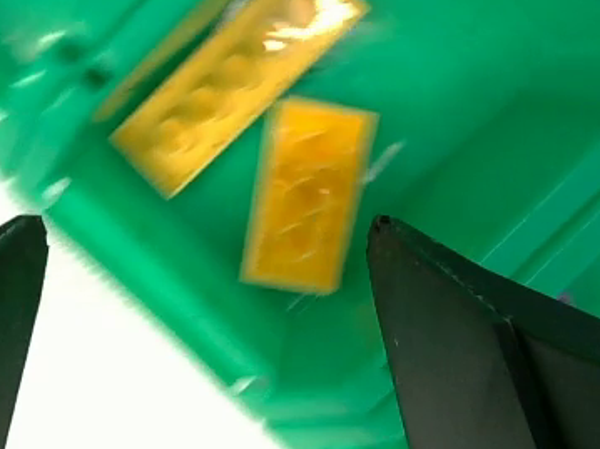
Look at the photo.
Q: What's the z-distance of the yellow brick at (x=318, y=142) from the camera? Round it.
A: 22 centimetres or so.
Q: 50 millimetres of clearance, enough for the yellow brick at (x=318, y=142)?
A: Yes.
